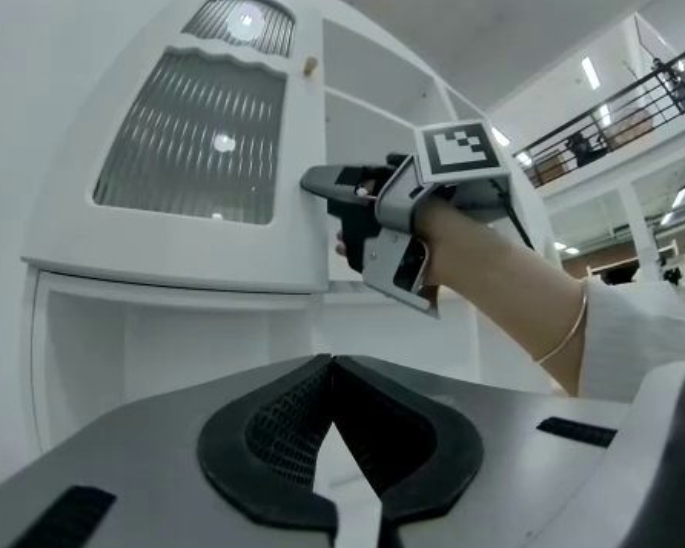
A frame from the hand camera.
Q: Let me know the depth of the point at <191, 141>. (in mm) No need to be exact. Digits only.
A: 192
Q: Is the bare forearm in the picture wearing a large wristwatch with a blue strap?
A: No, just a thin bracelet.
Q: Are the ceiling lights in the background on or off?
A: On
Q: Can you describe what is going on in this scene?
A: A person's hand holding a gripper device with a black-and-white square marker is next to a white cabinet with ribbed glass panels. Another gripper with black fingers is in the foreground at the bottom. Behind them is a bright indoor space with ceiling lights and an upper level with a dark railing.
